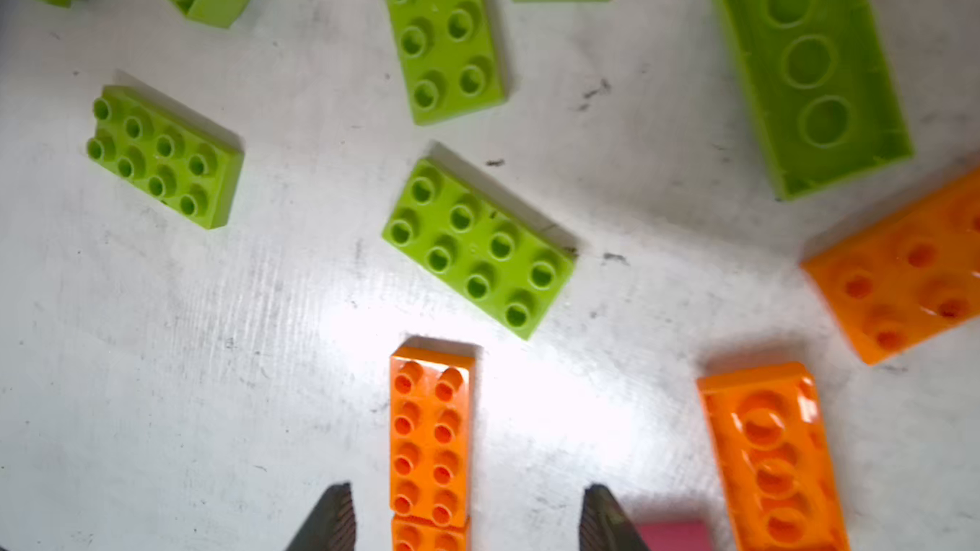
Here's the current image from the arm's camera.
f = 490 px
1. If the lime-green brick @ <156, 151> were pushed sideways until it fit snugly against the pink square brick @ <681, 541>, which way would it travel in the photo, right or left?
Right.
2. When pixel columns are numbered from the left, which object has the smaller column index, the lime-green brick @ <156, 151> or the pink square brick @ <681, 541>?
The lime-green brick.
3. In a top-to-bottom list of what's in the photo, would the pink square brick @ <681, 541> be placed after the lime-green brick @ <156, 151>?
Yes.
